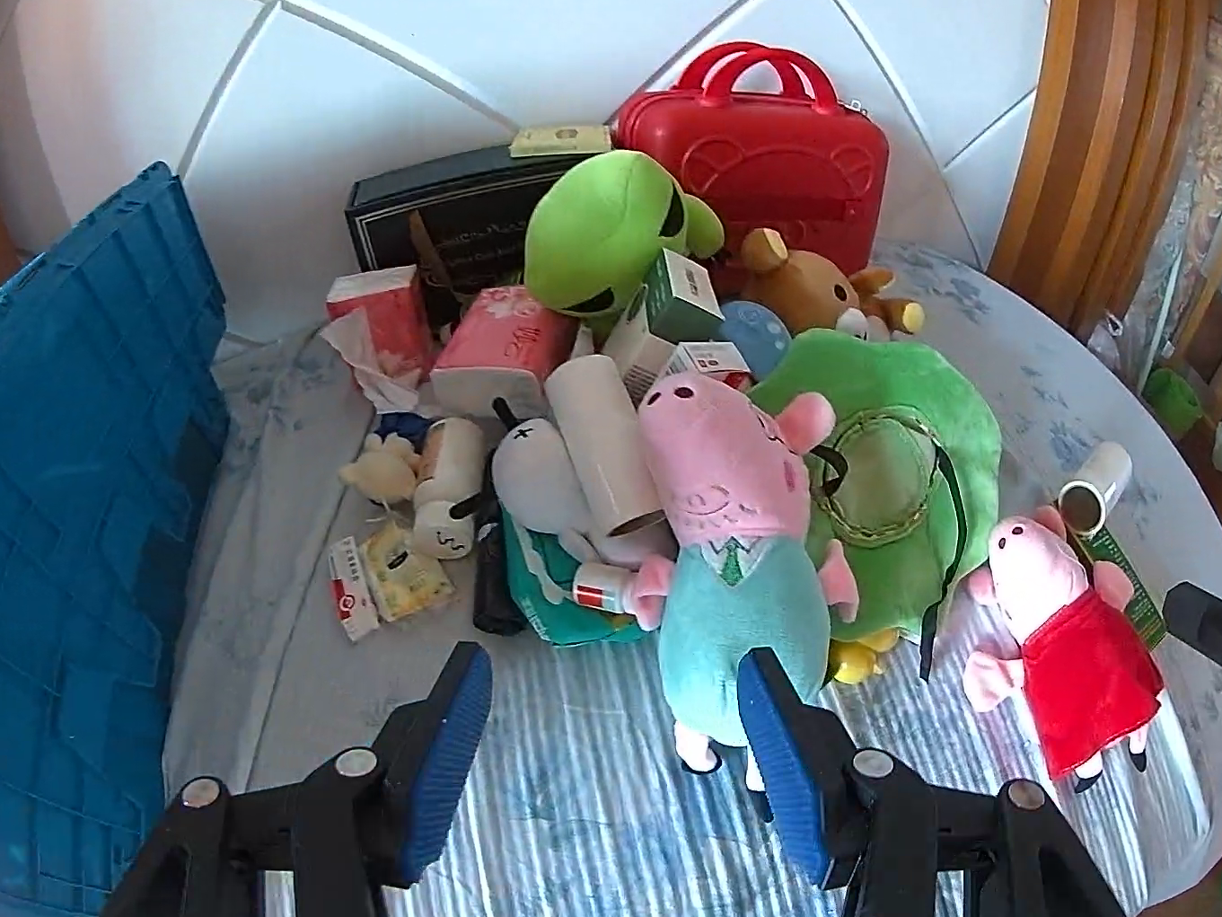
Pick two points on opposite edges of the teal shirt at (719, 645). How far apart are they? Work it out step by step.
True span ≈ 8.0 cm
Edge pixels: (658, 652), (829, 633)
Span in pixels = √((829 - 658)² + (652 - 633)²) = 172 px
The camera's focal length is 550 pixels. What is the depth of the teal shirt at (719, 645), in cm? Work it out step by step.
Depth = focal length · true span / span in pixels = 550 · 8.0 / 172 = 25.6 cm
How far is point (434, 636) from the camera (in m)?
0.36
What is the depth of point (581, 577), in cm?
32.8
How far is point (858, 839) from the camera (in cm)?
6.4
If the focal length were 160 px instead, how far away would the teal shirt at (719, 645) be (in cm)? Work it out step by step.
Depth = focal length · true span / span in pixels = 160 · 8.0 / 172 = 7.4 cm
